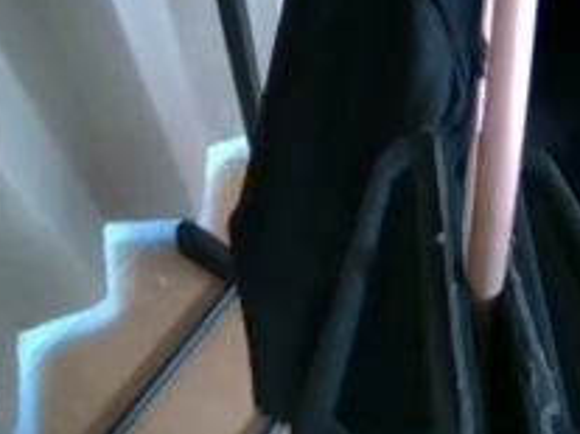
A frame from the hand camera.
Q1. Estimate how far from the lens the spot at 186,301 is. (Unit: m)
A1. 1.30

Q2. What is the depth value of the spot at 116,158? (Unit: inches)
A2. 45

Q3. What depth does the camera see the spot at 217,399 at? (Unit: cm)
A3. 123

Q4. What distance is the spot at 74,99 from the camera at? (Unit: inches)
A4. 40

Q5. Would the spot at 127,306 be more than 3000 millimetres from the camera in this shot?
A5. Nope

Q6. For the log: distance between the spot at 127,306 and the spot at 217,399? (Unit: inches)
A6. 7

